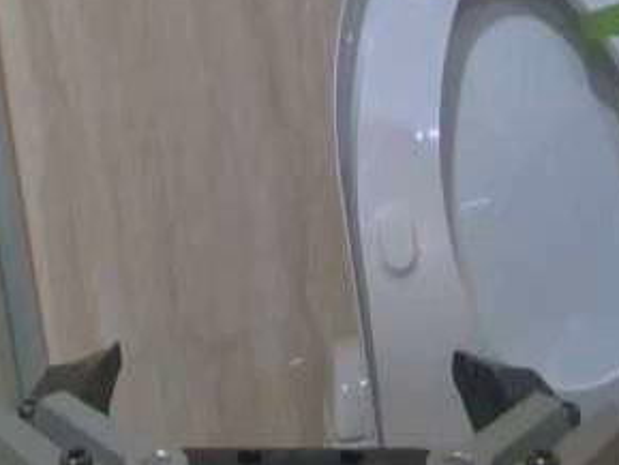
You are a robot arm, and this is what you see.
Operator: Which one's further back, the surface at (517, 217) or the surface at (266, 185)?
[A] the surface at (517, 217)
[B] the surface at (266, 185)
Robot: [B]
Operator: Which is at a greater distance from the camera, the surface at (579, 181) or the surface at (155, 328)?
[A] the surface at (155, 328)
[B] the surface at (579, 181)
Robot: [A]
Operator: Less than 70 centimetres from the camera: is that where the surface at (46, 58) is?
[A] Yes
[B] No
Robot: [B]
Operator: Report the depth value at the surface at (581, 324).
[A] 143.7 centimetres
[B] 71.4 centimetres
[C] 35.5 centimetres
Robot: [B]
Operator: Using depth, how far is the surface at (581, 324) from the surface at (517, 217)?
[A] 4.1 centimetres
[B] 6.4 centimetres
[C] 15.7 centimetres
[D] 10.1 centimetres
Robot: [D]
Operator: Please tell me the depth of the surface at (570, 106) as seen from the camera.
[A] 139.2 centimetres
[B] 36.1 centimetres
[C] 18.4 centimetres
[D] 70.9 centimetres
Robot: [D]
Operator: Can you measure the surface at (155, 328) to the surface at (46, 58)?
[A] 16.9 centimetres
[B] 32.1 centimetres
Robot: [B]
